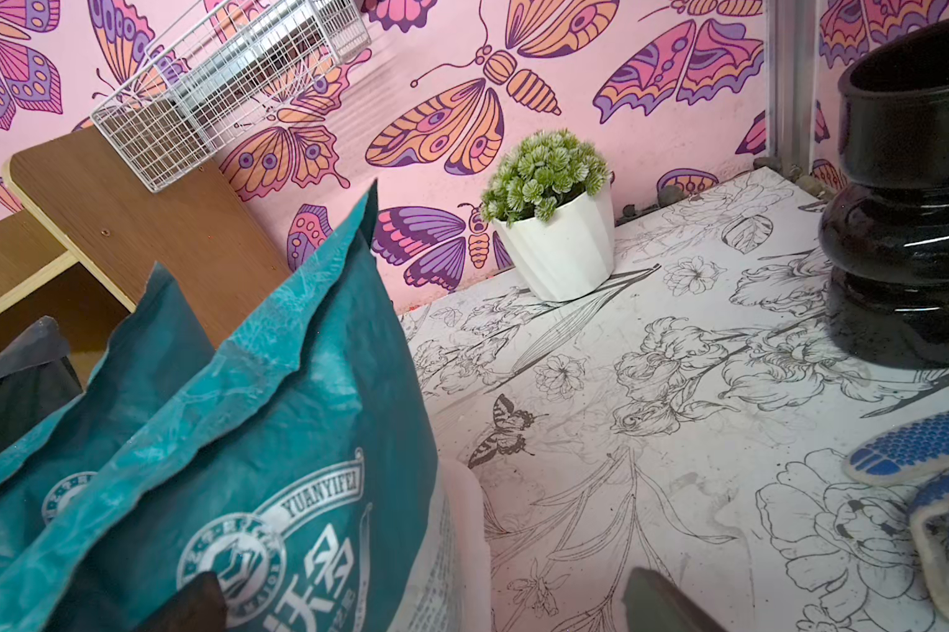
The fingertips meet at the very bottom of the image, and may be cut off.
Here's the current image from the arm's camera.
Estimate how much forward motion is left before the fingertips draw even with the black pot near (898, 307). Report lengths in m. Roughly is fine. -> I'd say 0.20 m.
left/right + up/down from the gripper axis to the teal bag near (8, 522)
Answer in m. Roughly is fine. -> You'd move 0.15 m left and 0.03 m down.
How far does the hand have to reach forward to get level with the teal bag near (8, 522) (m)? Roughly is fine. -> Still 0.04 m.
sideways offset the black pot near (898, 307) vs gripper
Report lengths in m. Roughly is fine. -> I'd say 0.31 m right.
